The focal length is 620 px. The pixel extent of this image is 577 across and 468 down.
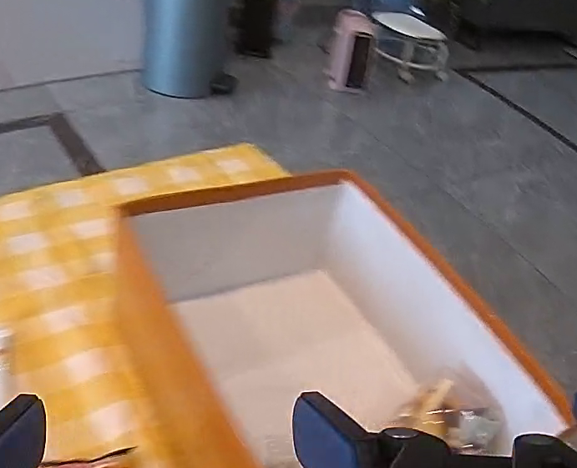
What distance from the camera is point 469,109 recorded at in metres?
2.04

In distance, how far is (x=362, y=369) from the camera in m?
0.51

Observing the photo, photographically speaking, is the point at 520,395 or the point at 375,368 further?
the point at 375,368

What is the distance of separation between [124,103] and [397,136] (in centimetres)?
77.8

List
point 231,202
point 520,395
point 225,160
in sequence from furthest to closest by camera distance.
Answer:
point 225,160, point 231,202, point 520,395

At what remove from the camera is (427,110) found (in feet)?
6.42

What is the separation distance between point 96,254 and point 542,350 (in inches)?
37.04

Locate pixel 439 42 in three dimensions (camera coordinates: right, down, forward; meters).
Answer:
(0.561, -0.680, 2.114)

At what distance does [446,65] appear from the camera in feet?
7.73

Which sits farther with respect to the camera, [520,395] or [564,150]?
[564,150]

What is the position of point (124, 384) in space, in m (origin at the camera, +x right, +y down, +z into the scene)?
(-0.122, 0.115, 0.445)

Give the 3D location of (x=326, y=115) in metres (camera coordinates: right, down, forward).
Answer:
(0.116, -0.346, 1.794)

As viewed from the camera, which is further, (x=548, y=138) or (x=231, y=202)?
(x=548, y=138)

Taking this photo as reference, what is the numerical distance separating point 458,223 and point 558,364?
44.4 cm

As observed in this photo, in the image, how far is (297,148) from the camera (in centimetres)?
160.6

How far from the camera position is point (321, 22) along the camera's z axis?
7.932 feet

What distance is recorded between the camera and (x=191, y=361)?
0.34 meters

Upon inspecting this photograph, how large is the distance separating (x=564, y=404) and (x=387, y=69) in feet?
6.44

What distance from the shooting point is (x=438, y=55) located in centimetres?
216.0

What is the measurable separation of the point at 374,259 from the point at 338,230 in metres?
0.05

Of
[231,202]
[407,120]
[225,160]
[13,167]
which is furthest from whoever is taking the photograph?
[407,120]

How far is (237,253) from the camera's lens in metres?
0.52

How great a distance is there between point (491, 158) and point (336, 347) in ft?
4.62
